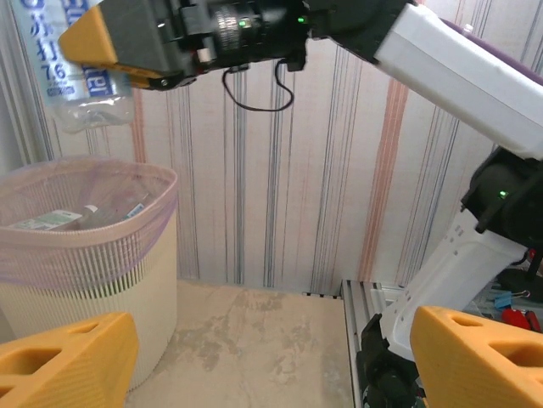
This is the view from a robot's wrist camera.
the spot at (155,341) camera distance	52.2 centimetres
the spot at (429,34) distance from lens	26.7 centimetres
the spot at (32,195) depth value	52.8 centimetres
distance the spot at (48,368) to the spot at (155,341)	51.5 centimetres
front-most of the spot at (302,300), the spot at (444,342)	the spot at (444,342)
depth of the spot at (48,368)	6.3 centimetres
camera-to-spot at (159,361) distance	56.2 centimetres
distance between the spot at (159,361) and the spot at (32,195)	34.5 centimetres
